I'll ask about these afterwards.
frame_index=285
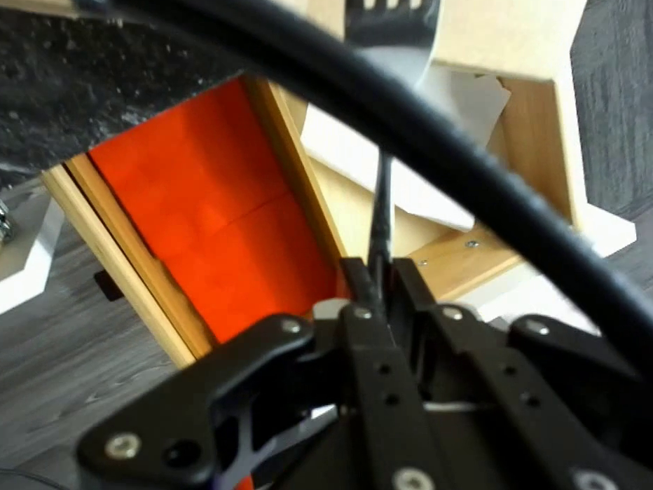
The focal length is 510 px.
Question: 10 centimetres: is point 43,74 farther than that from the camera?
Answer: yes

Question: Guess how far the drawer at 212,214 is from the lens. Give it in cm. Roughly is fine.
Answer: The z-distance from the camera to the drawer at 212,214 is 43 centimetres.

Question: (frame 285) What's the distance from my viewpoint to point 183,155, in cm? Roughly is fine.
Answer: Relative to the camera, point 183,155 sits at a depth of 40 centimetres.

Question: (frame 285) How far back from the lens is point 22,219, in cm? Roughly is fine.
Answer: In camera coordinates, point 22,219 has a depth of 39 centimetres.

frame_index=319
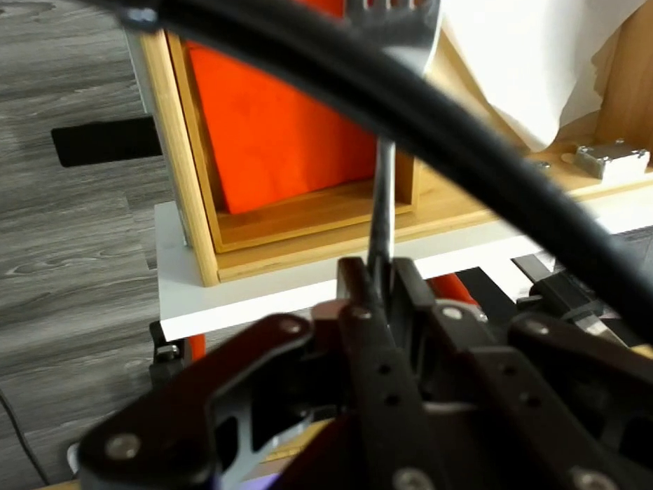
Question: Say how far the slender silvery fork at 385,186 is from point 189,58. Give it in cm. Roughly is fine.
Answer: The vector from the slender silvery fork at 385,186 to point 189,58 has a length of 23 centimetres.

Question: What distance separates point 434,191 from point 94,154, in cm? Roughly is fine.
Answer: The distance separating point 434,191 and point 94,154 is roughly 86 centimetres.

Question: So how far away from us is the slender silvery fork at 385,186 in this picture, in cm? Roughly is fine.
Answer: The z-distance from the camera to the slender silvery fork at 385,186 is 16 centimetres.

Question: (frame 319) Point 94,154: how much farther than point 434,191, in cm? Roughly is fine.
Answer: The front-to-back separation from point 434,191 back to point 94,154 is 62 centimetres.

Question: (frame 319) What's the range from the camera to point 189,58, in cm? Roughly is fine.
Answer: Relative to the camera, point 189,58 sits at a depth of 34 centimetres.

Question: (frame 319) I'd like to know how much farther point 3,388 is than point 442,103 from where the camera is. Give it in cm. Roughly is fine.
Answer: Subtracting the depth of point 442,103 from that of point 3,388 gives 125 centimetres.

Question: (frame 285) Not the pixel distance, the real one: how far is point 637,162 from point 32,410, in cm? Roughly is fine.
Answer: In the real scene, point 637,162 and point 32,410 are separated by 192 centimetres, point to point.

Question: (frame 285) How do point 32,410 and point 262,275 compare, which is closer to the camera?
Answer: For point 32,410 versus point 262,275, closer to the camera is point 262,275.

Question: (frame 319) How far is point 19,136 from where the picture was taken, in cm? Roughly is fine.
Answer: Measured from the camera, point 19,136 is 102 centimetres away.

